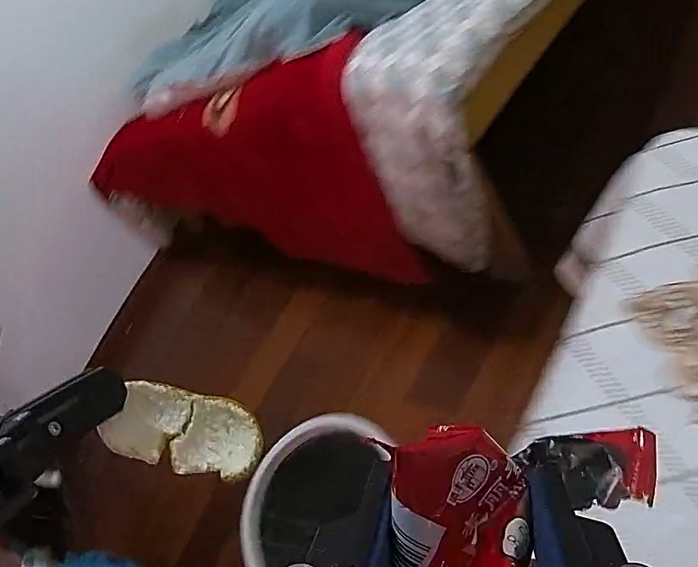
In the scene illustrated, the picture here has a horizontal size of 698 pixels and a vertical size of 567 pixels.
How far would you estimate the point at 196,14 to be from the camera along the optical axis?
181.8 cm

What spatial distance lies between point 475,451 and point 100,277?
192.8 cm

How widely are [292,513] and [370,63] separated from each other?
617 millimetres

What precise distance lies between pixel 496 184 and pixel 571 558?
3.681 feet

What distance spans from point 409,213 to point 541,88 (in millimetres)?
771

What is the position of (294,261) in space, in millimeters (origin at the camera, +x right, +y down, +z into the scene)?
(-147, -58, 1388)

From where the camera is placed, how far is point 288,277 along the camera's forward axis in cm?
135.8

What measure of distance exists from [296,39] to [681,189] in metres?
0.664

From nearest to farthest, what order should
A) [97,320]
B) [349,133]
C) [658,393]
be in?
1. [658,393]
2. [349,133]
3. [97,320]

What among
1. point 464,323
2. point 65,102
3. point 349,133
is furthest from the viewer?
point 65,102

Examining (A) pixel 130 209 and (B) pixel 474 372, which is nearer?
(B) pixel 474 372

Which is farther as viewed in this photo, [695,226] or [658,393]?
[695,226]

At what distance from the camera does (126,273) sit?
6.065 feet

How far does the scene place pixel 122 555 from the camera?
44.57 inches

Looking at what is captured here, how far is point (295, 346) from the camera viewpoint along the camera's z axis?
117.4cm

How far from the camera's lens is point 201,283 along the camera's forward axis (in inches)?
64.72

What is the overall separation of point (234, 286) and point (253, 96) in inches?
27.72

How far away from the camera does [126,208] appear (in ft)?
5.720

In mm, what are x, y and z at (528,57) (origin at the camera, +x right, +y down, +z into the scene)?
(274, -379, 768)

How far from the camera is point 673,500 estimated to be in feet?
0.714

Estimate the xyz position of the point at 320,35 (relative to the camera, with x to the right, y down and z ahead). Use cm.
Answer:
(-6.3, -39.8, 77.5)

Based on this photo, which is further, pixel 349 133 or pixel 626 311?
pixel 349 133

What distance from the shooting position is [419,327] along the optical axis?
99.2 cm
